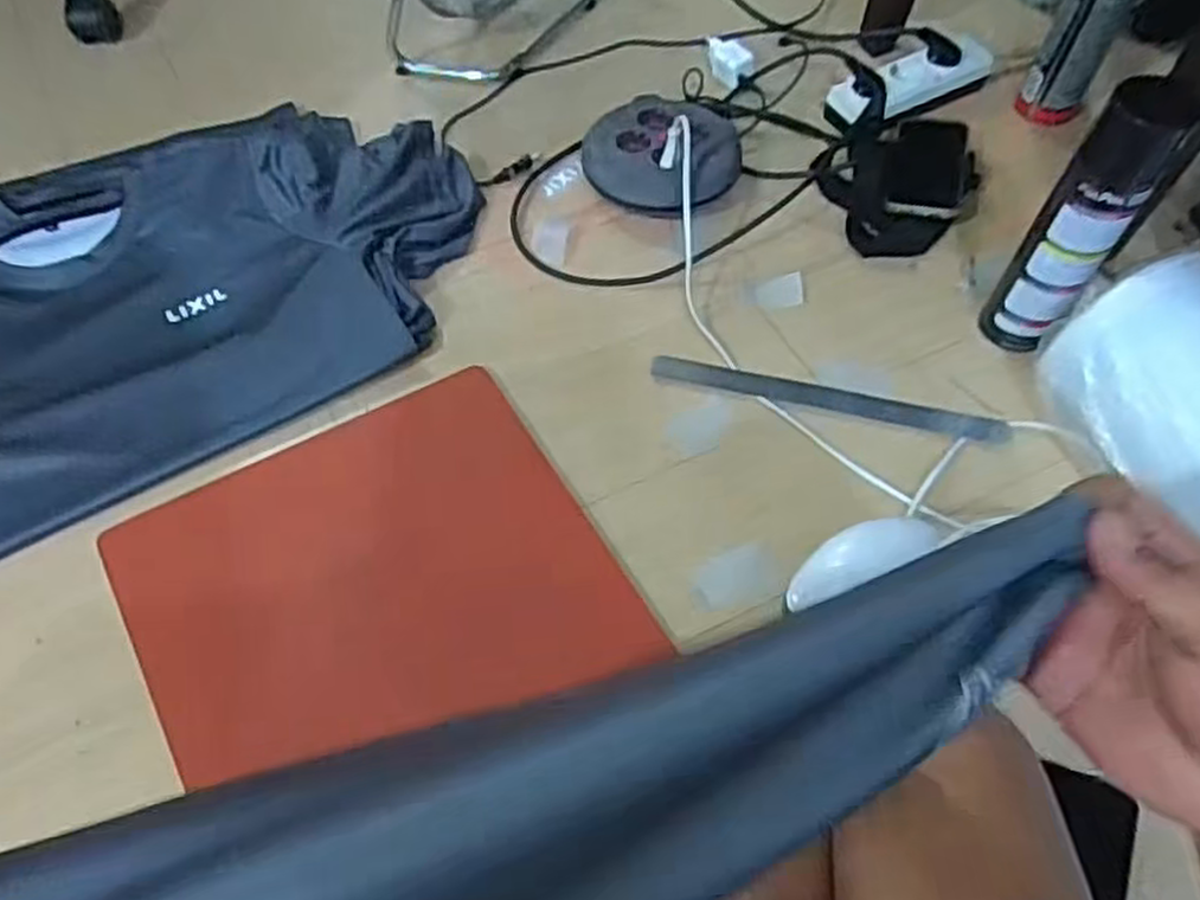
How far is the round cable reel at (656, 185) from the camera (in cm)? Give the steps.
Edge pixels: (580, 155), (741, 155)
Real size ~ 17.1 cm
Apparent size = 741 - 580 = 161 px
Focal length ~ 850 px
Depth = focal length * real size / apparent size = 850 * 17.1 / 161 = 90.3 cm
